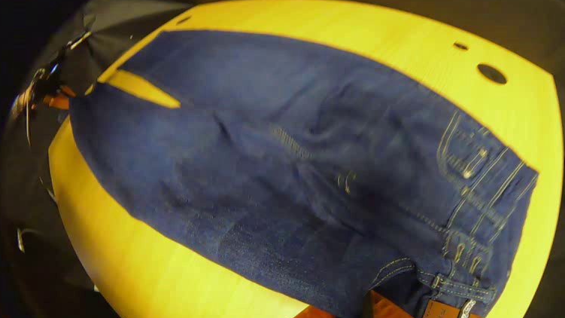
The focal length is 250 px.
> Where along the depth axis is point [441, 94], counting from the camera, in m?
0.231 metres
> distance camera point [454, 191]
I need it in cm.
16.8 centimetres
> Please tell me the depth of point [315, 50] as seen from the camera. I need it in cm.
32.2 centimetres
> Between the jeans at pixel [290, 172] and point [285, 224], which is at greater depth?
the jeans at pixel [290, 172]
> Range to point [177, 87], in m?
0.377 metres
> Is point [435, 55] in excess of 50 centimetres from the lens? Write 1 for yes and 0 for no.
0
